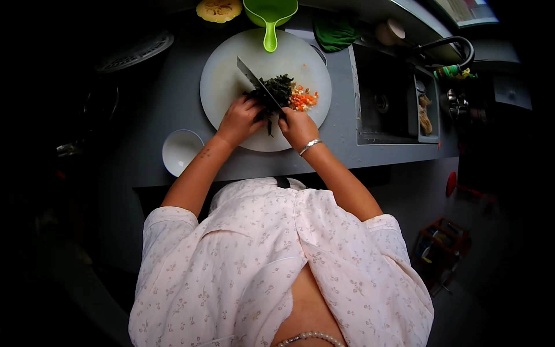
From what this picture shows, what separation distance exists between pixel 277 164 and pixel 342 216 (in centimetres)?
30.0

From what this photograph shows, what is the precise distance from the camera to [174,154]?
427mm

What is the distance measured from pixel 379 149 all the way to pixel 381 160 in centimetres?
4.7

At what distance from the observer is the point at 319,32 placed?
0.439 m

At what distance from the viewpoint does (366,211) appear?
11.79 inches

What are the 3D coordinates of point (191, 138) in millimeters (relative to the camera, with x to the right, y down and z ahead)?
(-215, -88, 455)

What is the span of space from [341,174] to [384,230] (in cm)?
13.9

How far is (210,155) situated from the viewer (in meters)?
0.365

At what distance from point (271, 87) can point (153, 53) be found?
31.0cm

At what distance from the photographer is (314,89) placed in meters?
0.468

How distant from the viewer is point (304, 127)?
14.13 inches

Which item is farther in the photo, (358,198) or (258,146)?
(258,146)

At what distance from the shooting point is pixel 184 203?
30.5 centimetres

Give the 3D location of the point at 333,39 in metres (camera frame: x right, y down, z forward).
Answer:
(0.214, -0.442, 0.452)

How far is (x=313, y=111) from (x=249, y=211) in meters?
0.368

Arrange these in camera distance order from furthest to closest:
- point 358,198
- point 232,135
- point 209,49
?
point 209,49, point 232,135, point 358,198

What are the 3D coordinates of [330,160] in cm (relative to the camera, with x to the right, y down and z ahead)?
(12.4, -2.1, 34.7)

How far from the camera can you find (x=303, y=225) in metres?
0.245

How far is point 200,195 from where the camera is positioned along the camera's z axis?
0.340 m

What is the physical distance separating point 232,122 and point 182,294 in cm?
34.6

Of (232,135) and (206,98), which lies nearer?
(232,135)

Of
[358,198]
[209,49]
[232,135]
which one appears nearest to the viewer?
[358,198]
